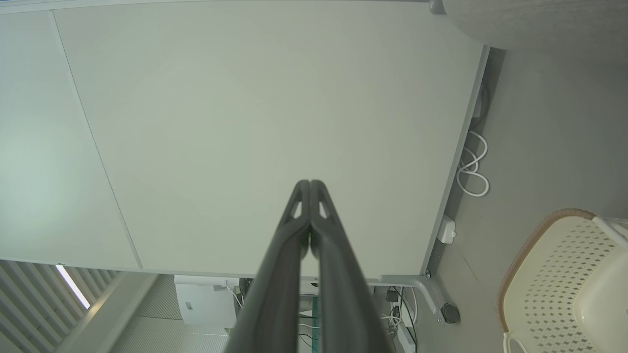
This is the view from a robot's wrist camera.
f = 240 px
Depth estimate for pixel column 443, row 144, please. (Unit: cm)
73 centimetres
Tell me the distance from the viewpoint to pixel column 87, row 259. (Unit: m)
1.00 metres
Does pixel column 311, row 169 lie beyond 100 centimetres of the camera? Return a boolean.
false
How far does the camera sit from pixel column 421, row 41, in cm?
61 centimetres
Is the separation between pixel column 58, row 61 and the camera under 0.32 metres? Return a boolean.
false
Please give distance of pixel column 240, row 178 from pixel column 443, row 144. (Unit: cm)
66 centimetres
